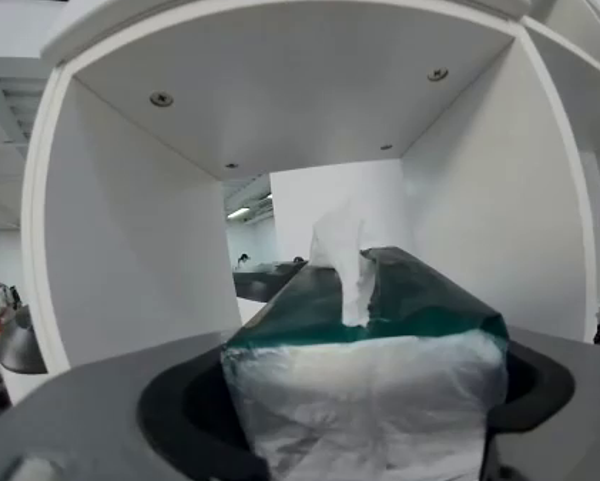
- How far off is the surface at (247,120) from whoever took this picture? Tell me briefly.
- The range from the camera to the surface at (247,120) is 15.5 cm.
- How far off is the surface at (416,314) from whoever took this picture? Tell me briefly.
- The range from the camera to the surface at (416,314) is 6.5 cm.
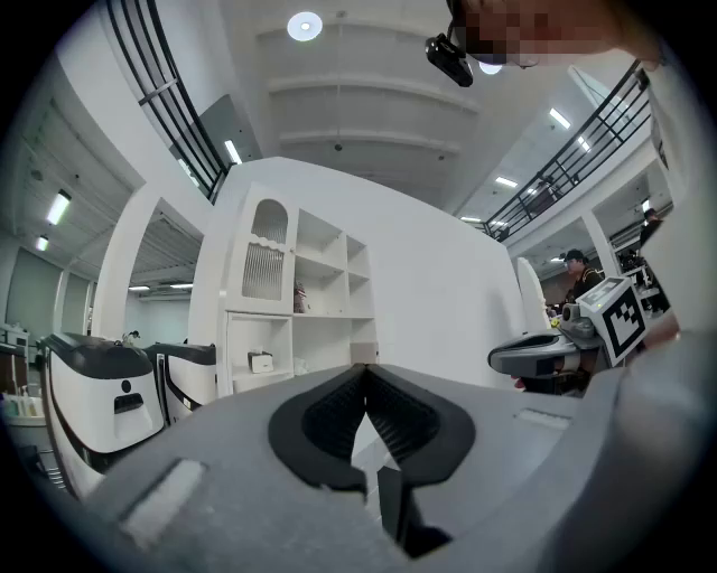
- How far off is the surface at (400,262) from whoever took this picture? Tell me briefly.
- The range from the camera to the surface at (400,262) is 157.5 cm.
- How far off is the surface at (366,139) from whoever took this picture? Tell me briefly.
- The range from the camera to the surface at (366,139) is 324.9 cm.
